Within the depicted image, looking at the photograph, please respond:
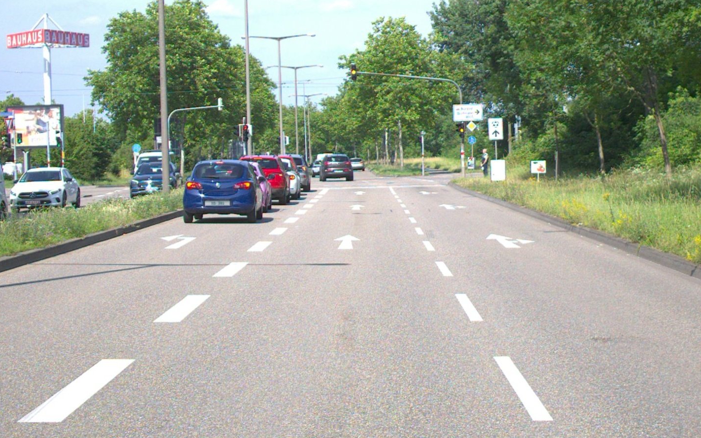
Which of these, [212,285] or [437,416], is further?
[212,285]

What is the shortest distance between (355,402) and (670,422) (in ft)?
6.77

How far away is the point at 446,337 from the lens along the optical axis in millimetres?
14562

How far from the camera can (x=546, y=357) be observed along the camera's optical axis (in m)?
13.1

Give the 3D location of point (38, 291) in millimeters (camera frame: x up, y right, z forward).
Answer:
(-824, -3585, 19503)

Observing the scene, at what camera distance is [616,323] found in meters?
15.6

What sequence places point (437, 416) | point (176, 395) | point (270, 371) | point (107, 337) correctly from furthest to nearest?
point (107, 337), point (270, 371), point (176, 395), point (437, 416)

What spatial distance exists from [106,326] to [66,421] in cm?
565

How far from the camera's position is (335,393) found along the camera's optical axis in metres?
11.2

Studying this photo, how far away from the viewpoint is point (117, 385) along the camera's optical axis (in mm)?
11567

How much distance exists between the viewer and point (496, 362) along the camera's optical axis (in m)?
12.7

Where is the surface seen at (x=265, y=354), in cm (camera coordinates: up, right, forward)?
(-107, -68, 1343)

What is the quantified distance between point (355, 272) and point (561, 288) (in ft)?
12.0

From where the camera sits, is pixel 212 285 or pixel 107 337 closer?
pixel 107 337

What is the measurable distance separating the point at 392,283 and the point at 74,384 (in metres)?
9.37

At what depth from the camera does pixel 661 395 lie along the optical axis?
35.8ft

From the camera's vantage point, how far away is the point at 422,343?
46.3 ft

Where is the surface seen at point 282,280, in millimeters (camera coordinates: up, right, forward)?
(-766, -856, 21199)

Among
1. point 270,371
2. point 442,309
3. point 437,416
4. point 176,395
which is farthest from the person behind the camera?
point 442,309

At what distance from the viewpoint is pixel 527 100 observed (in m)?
71.9

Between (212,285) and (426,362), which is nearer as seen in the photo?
(426,362)

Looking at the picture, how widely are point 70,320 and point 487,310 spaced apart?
4.11 metres

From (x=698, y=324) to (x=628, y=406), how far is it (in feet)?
17.3
